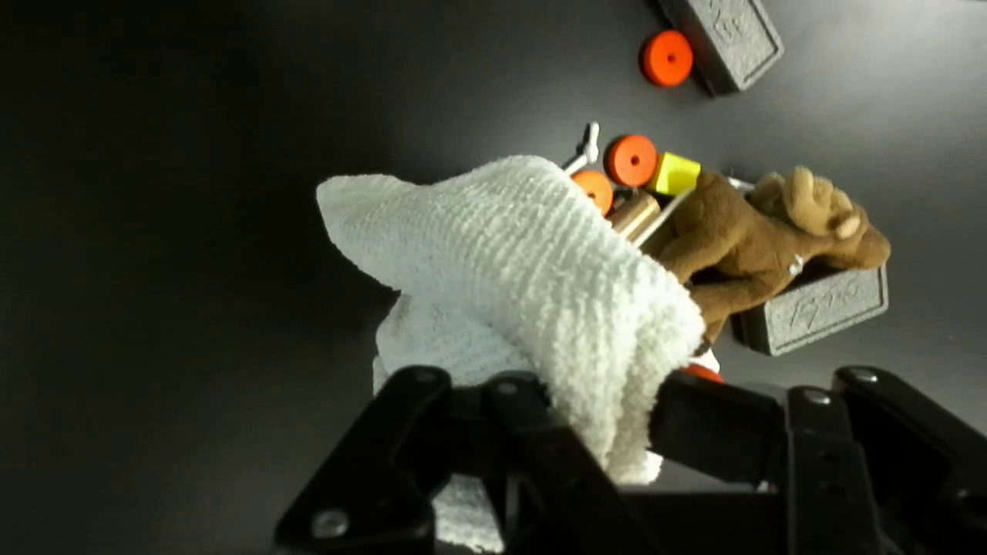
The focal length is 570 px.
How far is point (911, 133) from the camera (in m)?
0.50
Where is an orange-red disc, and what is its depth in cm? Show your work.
Pixel: (632, 159)
Endpoints: (626, 185), (638, 135)
Size in pixels = √((638 − 626)² + (185 − 135)²) = 51 px
Physical size ≈ 3.7 cm
Distance from the camera = focal length × physical size ÷ size in pixels = 570 × 3.7 ÷ 51 = 41.4 cm
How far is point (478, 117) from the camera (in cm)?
38.8
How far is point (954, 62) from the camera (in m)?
0.50
